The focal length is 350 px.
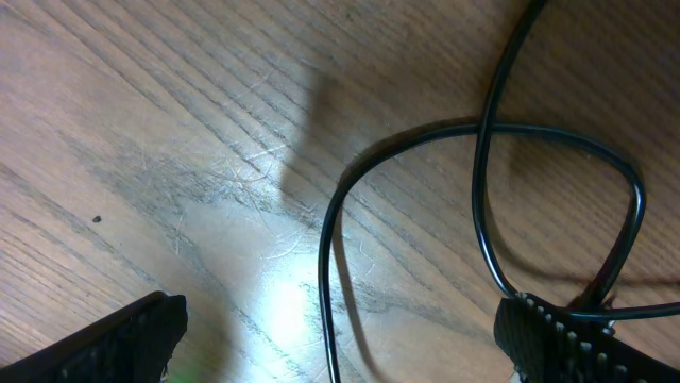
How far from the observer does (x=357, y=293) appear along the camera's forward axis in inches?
6.03

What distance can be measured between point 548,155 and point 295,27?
0.103 m

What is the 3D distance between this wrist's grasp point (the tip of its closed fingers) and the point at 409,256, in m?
0.058

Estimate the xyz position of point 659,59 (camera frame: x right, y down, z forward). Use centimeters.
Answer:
(10.4, -4.4, 11.2)

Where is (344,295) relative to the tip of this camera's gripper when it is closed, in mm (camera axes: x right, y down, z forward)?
(2, 12, 59)

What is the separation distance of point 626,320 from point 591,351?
0.357 feet

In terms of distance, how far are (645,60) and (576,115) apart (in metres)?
0.025

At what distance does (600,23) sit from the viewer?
11.1 cm

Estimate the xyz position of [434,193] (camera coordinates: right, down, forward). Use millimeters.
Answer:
(36, 0, 135)

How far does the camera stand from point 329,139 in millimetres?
133

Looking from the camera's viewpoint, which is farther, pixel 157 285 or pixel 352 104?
pixel 157 285

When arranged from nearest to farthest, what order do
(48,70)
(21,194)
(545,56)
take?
(545,56)
(48,70)
(21,194)

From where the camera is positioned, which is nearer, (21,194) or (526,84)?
(526,84)

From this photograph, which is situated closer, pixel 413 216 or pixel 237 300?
pixel 413 216

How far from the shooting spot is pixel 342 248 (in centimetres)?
14.7

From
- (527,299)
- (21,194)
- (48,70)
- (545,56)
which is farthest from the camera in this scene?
(21,194)

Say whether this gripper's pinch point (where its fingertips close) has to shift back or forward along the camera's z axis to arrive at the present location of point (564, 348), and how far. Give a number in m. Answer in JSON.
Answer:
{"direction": "back", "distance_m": 0.023}

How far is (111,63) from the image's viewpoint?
0.437 ft

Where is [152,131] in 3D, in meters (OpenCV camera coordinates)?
(-0.077, -0.025, 0.140)

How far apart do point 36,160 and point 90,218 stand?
0.109 ft

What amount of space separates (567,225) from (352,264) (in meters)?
0.087

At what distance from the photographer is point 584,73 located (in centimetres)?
11.6

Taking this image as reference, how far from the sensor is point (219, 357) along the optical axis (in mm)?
175

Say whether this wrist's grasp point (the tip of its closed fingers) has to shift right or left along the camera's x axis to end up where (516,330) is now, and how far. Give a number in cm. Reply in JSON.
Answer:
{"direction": "right", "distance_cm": 4.7}

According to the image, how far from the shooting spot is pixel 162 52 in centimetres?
13.0

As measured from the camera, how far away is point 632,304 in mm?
140

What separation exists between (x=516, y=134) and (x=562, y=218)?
0.129 feet
